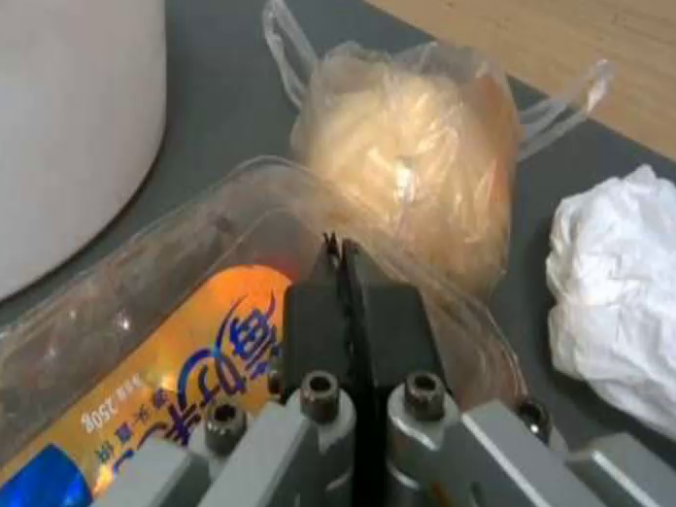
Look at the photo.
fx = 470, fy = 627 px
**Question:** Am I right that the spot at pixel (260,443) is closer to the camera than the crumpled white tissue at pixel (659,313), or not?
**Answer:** yes

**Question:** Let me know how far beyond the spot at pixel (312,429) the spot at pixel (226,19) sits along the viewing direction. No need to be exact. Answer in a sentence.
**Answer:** Measured from the camera, the spot at pixel (226,19) sits behind the spot at pixel (312,429) by 23 centimeters.

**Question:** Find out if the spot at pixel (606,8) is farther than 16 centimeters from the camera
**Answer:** yes

